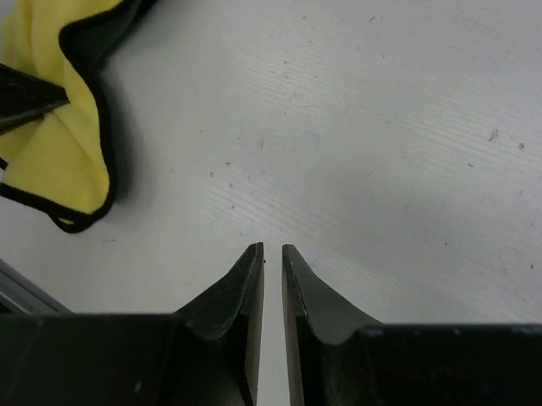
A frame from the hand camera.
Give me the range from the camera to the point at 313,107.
24.8 cm.
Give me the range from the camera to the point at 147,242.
30.5 cm.
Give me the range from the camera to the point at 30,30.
30.8 cm.
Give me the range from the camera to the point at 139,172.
30.4 cm.
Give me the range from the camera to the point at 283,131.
25.6 cm.
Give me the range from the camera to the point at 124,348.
3.2 cm.
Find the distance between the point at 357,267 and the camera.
24.3 cm.
